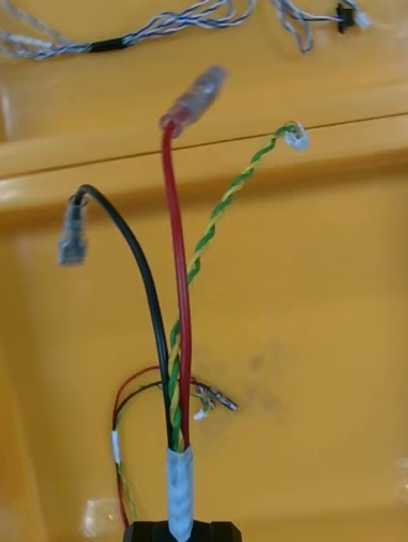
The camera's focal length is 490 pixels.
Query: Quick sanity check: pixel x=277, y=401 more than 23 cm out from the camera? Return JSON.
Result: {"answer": true}
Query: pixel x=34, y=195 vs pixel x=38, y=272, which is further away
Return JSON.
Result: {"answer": "pixel x=38, y=272"}
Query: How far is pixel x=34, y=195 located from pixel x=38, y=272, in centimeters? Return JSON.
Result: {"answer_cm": 8.2}
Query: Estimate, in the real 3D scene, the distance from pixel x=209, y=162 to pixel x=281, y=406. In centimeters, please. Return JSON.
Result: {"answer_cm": 16.8}
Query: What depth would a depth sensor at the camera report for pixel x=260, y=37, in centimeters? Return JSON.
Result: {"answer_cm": 28.4}
